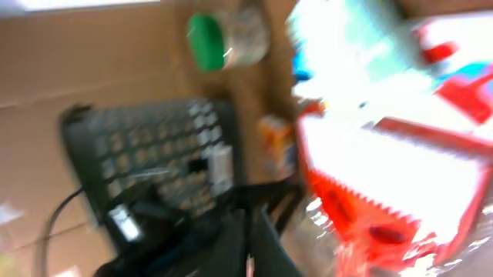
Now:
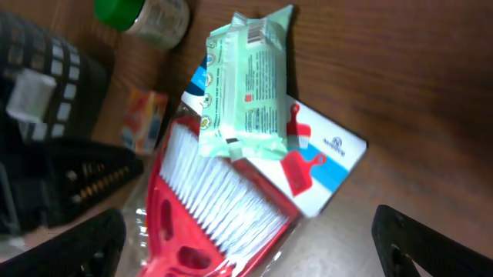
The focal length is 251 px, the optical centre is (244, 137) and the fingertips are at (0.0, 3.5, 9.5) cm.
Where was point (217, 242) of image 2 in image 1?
[401, 214]
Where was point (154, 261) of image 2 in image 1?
[350, 245]
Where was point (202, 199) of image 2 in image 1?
[365, 178]
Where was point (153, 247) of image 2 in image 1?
[342, 234]
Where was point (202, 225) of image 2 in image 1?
[374, 201]
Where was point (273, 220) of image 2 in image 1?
[468, 167]
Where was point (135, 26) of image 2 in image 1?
[229, 59]
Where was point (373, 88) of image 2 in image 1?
out of view
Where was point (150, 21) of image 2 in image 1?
[237, 47]
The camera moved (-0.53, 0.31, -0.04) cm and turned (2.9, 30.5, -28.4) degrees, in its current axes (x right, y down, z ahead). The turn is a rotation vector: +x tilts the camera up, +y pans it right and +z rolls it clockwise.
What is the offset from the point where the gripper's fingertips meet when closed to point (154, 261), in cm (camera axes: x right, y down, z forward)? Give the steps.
Match in image 1: (350, 245)
Lens distortion: small
Corrected for the turn = (350, 245) rotated by (-2.9, -30.5, 28.4) degrees = (150, 263)
Shift in x = 150 - 154 = -4 px, too small to triangulate
Depth by eye ≈ 25.4 cm
Right of the camera ≈ -9.2 cm
Down from the camera ≈ 12.7 cm
Offset = (right, down, depth) - fingertips = (-9.2, 12.7, 25.4) - (0.0, 3.5, 9.5) = (-9.2, 9.2, 15.9) cm
Between the fingers? no
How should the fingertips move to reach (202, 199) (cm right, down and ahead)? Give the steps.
Match in image 1: (365, 178)
Lens distortion: small
Corrected for the turn = (365, 178) rotated by (-2.9, -30.5, 28.4) degrees = (194, 205)
Shift in x = 194 - 202 = -8 px, too small to triangulate
Depth by eye ≈ 22.6 cm
Right of the camera = (x - centre x) * depth / focal length = (202 - 244) * 22.6 / 251 = -3.8 cm
Down from the camera = (y - centre y) * depth / focal length = (199 - 137) * 22.6 / 251 = 5.6 cm
Offset = (right, down, depth) - fingertips = (-3.8, 5.6, 22.6) - (0.0, 3.5, 9.5) = (-3.8, 2.1, 13.1) cm
Between the fingers? no
